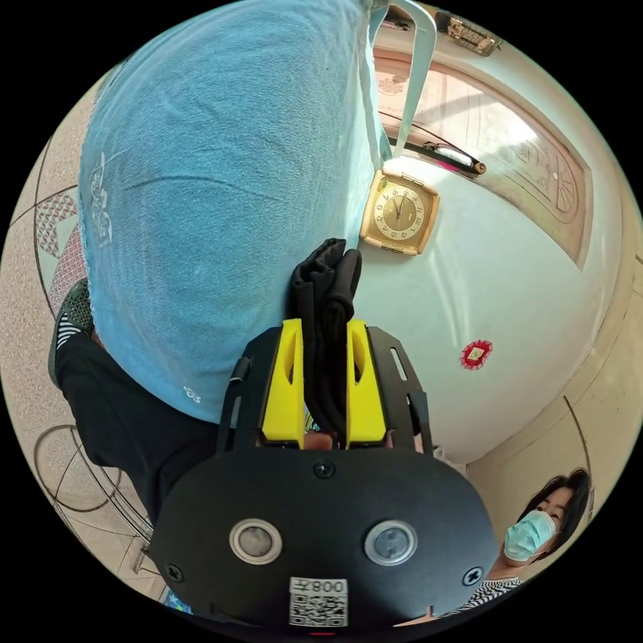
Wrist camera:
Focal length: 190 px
need distance point <446, 414> to point <326, 199>
(in mm) Number only.

2158

From the camera, how far is point <459, 386> (mm)? Number only.

1405

Where along the depth axis is point <474, 388>, counting from the camera (mm)? Number only.

1382

Compute the depth of point <446, 414> in camera coordinates. (in mm) Number only.

1603

Please determine how far apart point <361, 441> and point <474, 388> are. (in mm) Number only.

1988

